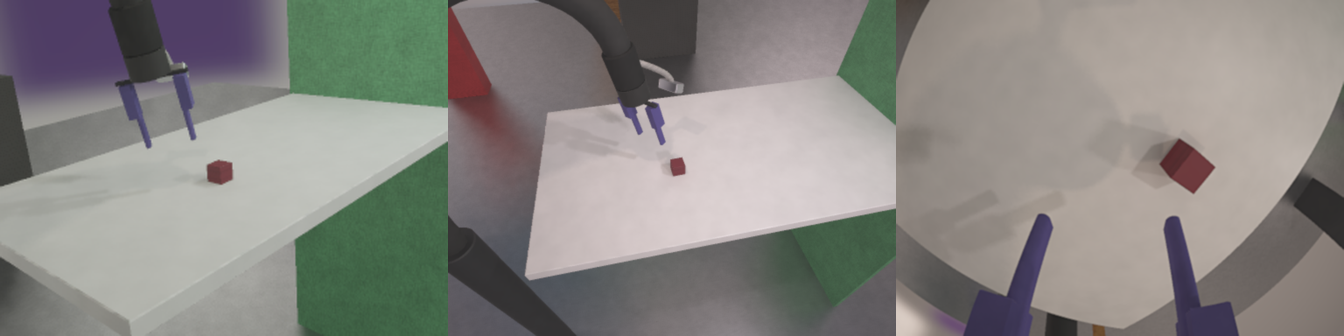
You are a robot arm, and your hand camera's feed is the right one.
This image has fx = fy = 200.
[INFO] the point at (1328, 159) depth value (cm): 147.7
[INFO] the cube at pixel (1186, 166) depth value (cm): 16.8
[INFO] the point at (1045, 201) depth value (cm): 20.3
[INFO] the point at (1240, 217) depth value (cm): 25.5
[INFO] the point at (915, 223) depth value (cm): 19.2
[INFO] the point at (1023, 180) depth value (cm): 19.0
